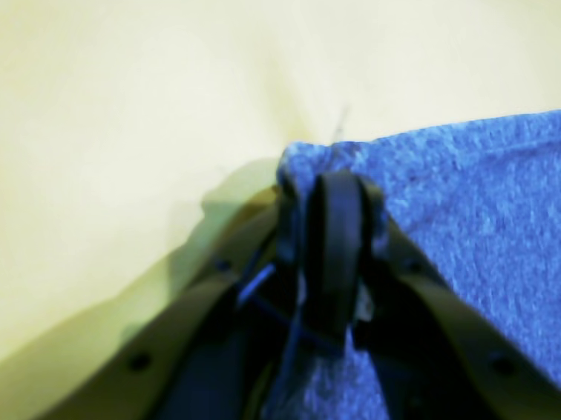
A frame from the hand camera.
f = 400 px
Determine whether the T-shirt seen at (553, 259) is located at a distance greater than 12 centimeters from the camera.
Yes

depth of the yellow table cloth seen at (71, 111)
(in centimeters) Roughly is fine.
10

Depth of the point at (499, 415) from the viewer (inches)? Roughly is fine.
2

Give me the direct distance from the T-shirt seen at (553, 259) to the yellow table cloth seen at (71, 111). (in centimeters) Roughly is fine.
20

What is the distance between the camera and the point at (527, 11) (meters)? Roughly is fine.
0.18

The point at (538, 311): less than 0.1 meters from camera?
No

